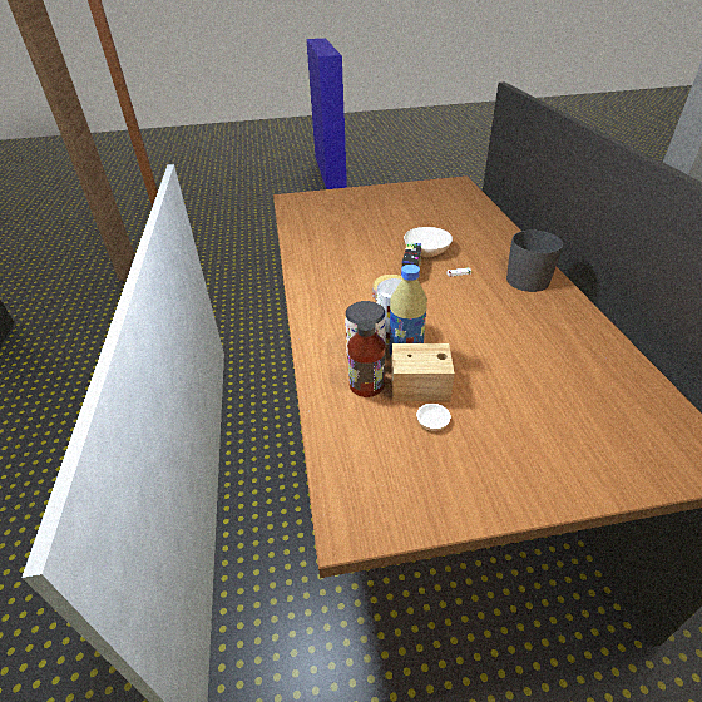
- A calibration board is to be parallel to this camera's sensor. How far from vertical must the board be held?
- 40 degrees
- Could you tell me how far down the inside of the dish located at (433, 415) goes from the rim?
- 10 mm
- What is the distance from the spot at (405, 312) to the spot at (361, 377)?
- 136 mm
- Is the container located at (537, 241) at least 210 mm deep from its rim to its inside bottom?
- no
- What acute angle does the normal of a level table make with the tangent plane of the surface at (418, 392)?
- 0 degrees
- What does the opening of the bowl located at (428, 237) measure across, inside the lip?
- 119 mm
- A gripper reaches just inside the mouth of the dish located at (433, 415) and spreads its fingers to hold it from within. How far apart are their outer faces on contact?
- 50 mm
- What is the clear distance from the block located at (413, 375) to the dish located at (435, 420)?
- 17 mm
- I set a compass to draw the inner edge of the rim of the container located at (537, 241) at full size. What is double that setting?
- 104 mm
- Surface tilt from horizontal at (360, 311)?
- 0 degrees
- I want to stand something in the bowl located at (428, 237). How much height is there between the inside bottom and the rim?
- 37 mm
